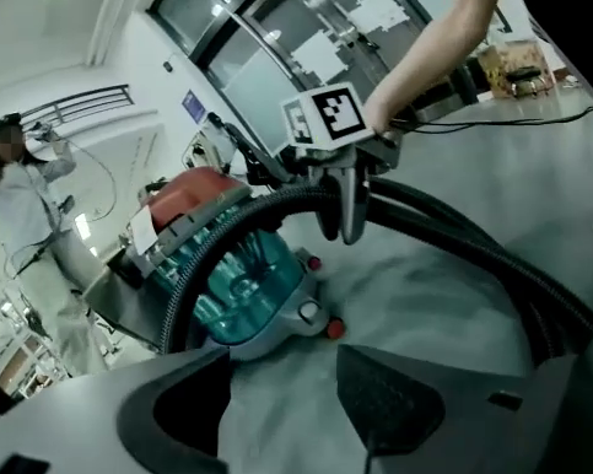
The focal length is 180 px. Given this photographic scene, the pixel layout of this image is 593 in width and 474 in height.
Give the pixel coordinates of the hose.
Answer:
(473,260)

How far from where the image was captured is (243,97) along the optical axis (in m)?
2.344

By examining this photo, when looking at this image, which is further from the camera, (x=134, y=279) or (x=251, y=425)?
(x=134, y=279)

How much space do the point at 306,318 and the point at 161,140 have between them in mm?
3950

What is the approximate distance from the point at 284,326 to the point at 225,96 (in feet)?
10.656

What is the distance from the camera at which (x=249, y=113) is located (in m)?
2.462

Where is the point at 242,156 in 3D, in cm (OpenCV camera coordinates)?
(-65.7, -101.0, 219.6)

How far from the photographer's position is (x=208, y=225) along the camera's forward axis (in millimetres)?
300

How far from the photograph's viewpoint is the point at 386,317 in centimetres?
30.5

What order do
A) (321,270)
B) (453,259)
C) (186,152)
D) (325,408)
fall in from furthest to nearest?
1. (186,152)
2. (321,270)
3. (453,259)
4. (325,408)

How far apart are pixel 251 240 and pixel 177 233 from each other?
5.27 inches

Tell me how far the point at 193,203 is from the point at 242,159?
84.68 inches

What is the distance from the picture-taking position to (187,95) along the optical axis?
7.105 feet

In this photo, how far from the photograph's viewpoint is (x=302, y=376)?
0.288 m

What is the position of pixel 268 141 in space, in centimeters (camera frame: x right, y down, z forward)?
(-40.3, -141.6, 262.2)

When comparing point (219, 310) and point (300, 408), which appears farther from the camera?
point (219, 310)

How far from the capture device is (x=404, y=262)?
393mm

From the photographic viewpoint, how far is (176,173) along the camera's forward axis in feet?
10.170
